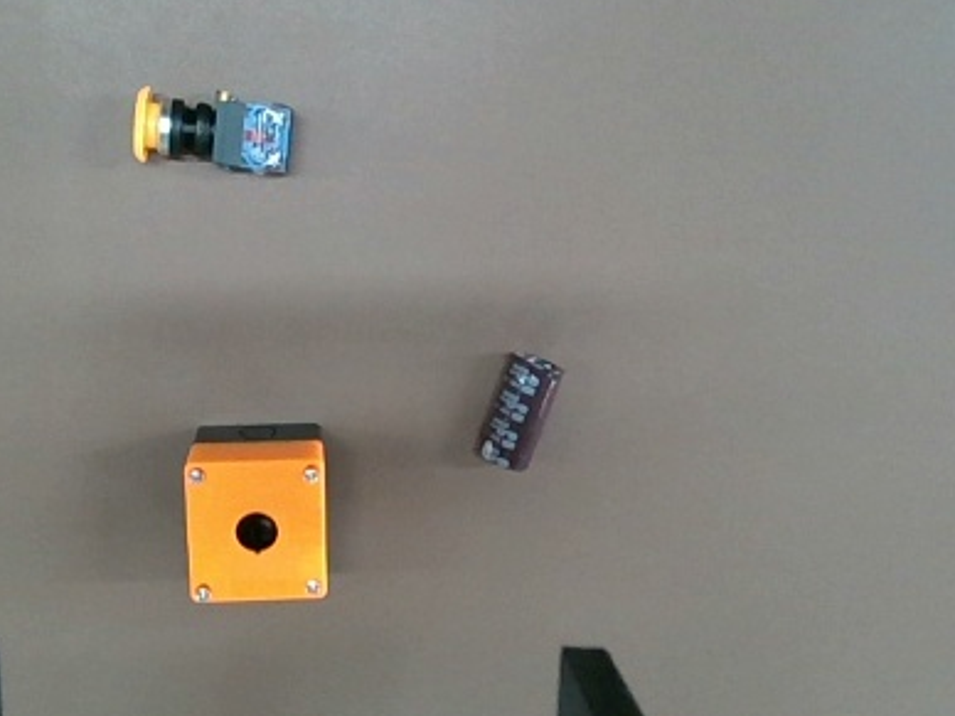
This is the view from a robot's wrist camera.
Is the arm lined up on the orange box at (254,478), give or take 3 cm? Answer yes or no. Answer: no
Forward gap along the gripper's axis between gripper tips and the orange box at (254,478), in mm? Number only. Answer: 321
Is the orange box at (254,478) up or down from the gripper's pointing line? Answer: down
